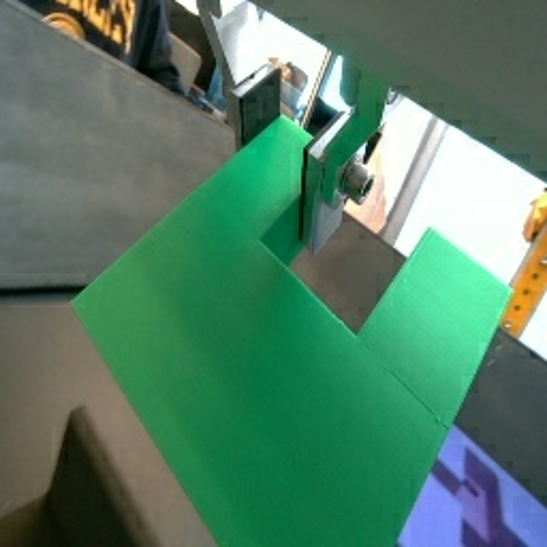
Subtracting the depth of the point at (287,518) from that of the point at (99,122) gives 27.9 centimeters.
Looking through the camera, the point at (75,80) is about 34.5 centimeters away.
Seen from the camera, of the point at (407,424) and the point at (462,436) the further one is the point at (462,436).
The distance from the camera to the point at (133,325) is 10.1 centimeters.
